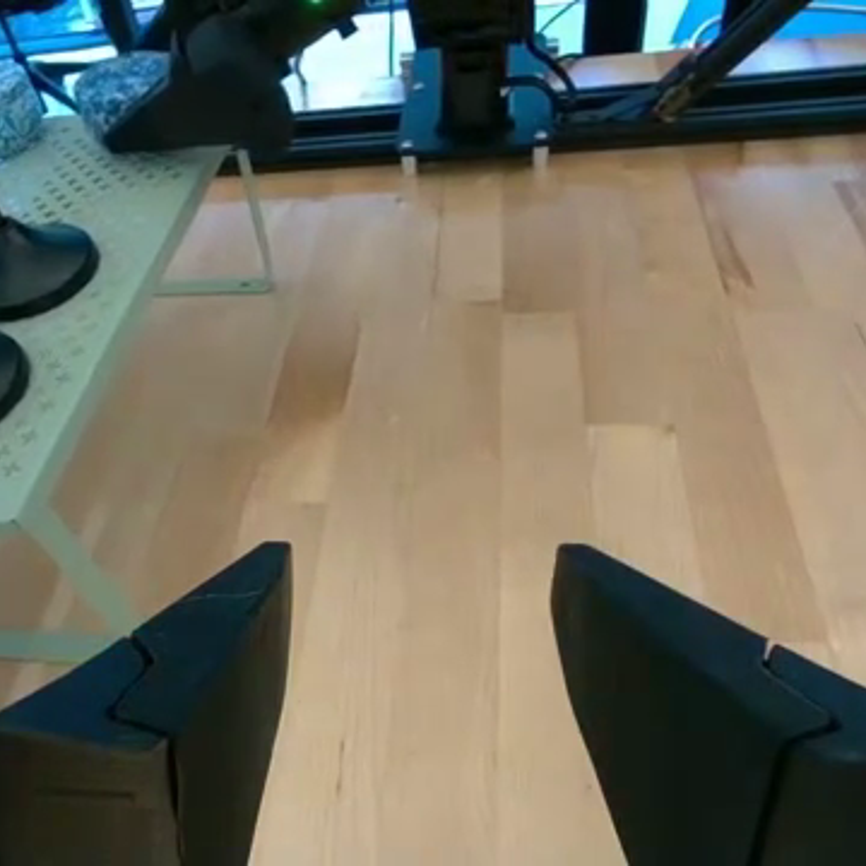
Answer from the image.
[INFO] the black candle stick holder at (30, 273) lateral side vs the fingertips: Left
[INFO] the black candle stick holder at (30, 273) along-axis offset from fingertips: 26.1 cm
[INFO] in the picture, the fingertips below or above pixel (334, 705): Above
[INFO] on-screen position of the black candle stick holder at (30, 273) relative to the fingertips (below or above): Above
